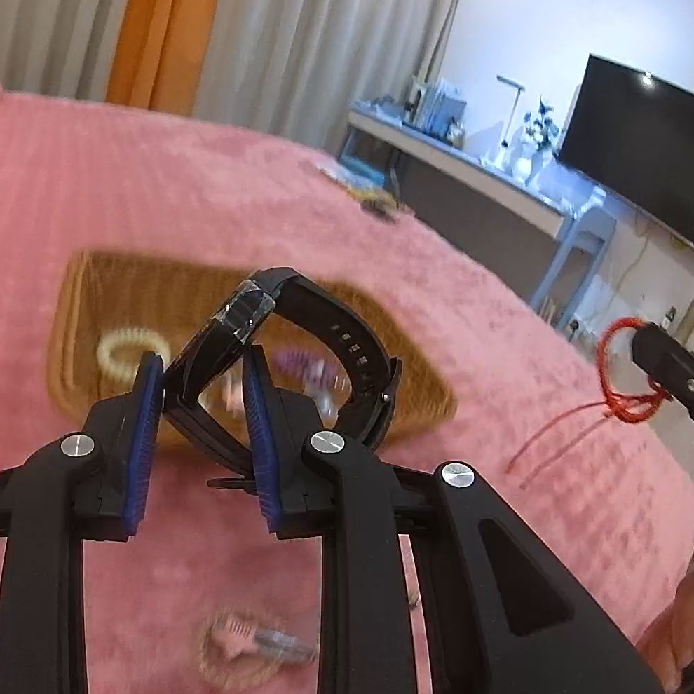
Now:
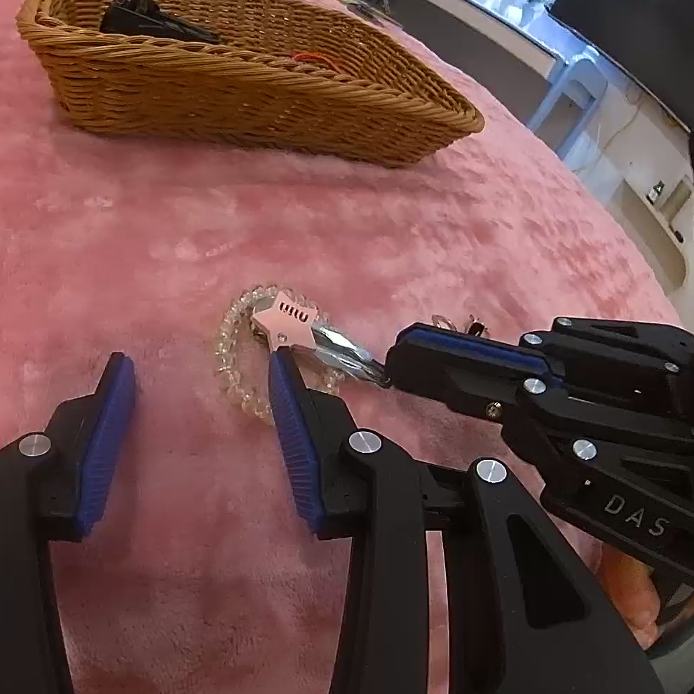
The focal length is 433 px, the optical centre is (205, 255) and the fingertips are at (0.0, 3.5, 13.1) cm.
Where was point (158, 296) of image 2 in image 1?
[157, 609]
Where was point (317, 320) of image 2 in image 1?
[266, 630]
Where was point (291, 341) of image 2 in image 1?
[239, 651]
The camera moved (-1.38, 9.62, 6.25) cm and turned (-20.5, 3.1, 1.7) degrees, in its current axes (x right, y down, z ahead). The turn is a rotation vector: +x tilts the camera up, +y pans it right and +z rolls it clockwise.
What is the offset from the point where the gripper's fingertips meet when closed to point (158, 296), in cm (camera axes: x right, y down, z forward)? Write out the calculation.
In image 1: (157, 609)
Lens distortion: too large to triangulate
Depth by eye ≈ 15.0 cm
Right of the camera = (x - centre x) * depth / focal length = (158 - 205) * 15.0 / 433 = -1.6 cm
Down from the camera = (y - centre y) * depth / focal length = (296 - 255) * 15.0 / 433 = 1.4 cm
Offset = (right, down, depth) - fingertips = (-1.6, 1.4, 15.0) - (0.0, 3.5, 13.1) = (-1.6, -2.1, 1.9) cm
If I closed now, would that point be between the fingertips? no
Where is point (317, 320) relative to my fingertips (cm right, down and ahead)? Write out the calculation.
In image 1: (266, 630)
Lens distortion: too large to triangulate
Depth by eye ≈ 14.4 cm
Right of the camera ≈ 3.9 cm
Down from the camera ≈ 2.2 cm
Offset = (right, down, depth) - fingertips = (3.9, 2.2, 14.4) - (0.0, 3.5, 13.1) = (3.9, -1.3, 1.3) cm
If I closed now, would that point be between the fingertips? no
